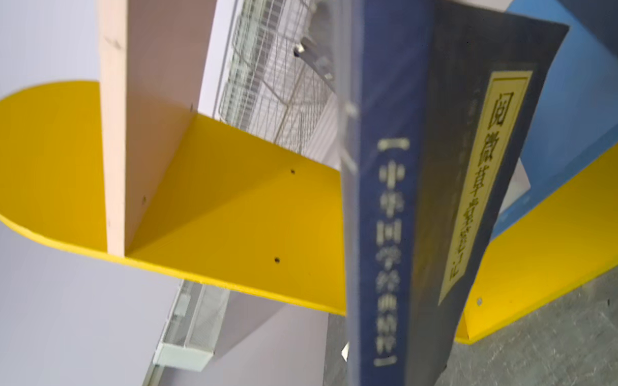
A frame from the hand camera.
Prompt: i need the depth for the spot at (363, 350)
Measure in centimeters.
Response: About 5.5 cm

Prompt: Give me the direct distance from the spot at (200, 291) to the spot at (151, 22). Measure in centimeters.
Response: About 66.7 cm

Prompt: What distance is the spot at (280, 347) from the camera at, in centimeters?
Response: About 91.8 cm

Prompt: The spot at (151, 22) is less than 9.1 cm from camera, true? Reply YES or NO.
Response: NO

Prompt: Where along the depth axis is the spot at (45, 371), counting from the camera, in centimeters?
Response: About 76.5 cm

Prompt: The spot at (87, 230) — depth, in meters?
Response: About 0.325 m

